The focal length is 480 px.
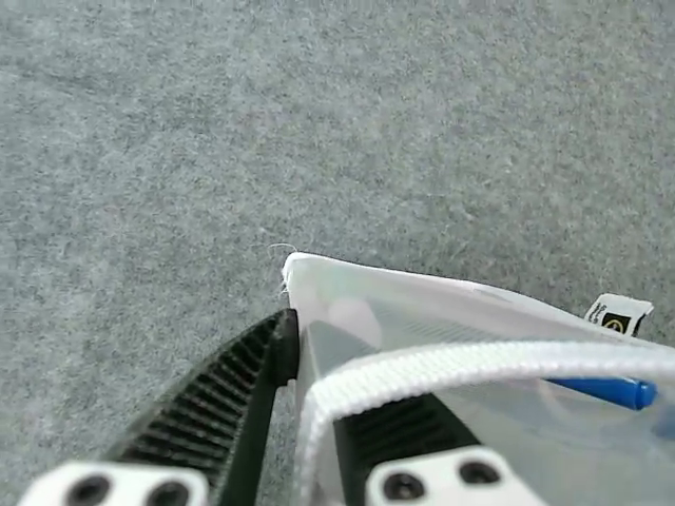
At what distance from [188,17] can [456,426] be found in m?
0.26

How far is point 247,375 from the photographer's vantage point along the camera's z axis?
105mm

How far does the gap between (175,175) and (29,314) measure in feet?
0.33

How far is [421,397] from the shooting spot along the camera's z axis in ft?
0.32

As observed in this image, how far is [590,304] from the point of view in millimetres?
304

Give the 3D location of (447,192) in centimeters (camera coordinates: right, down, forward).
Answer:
(7.5, -3.4, 29.0)

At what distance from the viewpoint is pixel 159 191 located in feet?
0.84

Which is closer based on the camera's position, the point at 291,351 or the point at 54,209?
the point at 291,351

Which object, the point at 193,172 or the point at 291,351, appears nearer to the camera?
the point at 291,351

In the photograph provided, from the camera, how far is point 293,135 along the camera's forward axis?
274mm

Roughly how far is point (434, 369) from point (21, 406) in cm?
22.4

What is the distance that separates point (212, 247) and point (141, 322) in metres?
0.05

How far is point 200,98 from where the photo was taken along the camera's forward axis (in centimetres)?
26.4

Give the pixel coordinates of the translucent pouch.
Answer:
(455,336)

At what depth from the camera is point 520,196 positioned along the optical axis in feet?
0.98

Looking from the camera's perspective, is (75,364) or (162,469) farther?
(75,364)

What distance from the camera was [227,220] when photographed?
10.31 inches

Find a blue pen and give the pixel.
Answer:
(602, 392)

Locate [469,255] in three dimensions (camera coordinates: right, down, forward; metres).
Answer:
(0.088, 0.005, 0.290)
